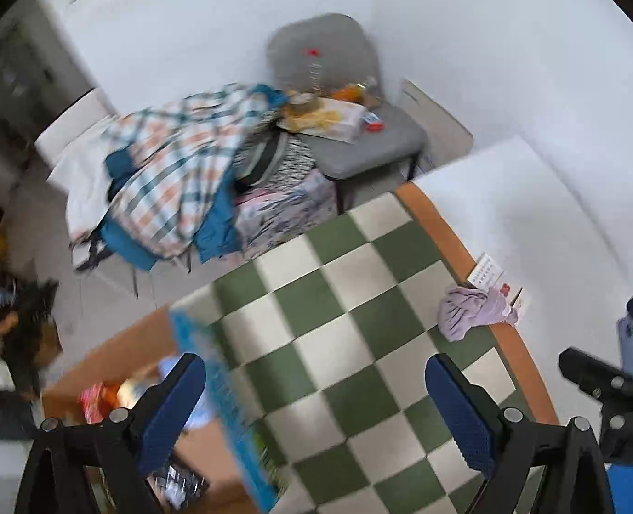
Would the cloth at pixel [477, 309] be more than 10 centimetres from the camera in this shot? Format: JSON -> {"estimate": true}
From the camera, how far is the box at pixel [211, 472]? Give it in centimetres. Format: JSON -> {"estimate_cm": 28.2}
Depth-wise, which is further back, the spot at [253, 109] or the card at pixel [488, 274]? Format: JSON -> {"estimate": "spot at [253, 109]"}
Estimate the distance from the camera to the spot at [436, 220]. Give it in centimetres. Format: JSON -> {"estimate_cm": 41.2}
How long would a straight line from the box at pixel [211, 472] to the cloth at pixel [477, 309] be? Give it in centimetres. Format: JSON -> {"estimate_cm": 41.6}
